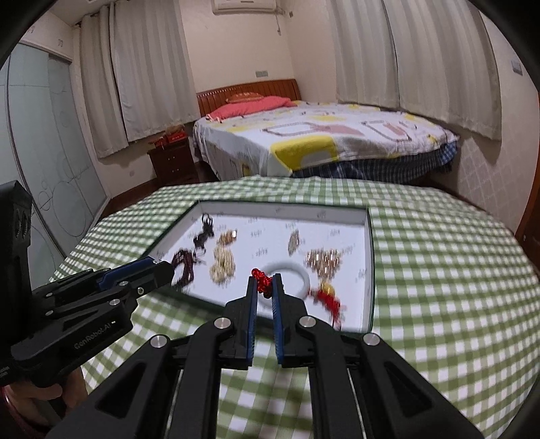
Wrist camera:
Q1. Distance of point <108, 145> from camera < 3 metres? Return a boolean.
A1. true

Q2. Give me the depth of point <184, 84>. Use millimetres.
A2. 1787 millimetres

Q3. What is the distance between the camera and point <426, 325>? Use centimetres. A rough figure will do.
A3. 16 centimetres

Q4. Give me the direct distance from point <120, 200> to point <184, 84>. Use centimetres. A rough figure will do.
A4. 158 centimetres

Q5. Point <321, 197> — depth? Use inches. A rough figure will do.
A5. 15 inches

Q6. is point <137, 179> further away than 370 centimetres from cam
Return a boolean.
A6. false

